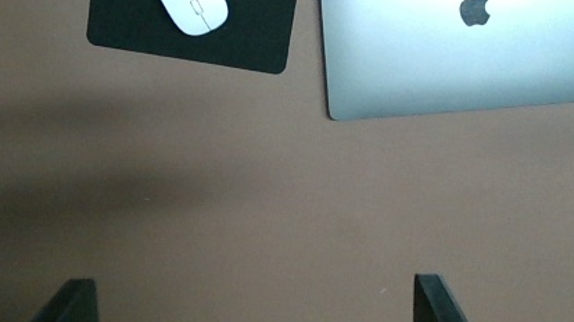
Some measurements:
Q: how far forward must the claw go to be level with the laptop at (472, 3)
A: 15.2 inches
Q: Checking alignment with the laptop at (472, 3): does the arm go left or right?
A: right
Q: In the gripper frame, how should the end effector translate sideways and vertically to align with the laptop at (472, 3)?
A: right: 7.5 inches and up: 4.4 inches
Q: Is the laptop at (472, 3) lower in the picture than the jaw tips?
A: no
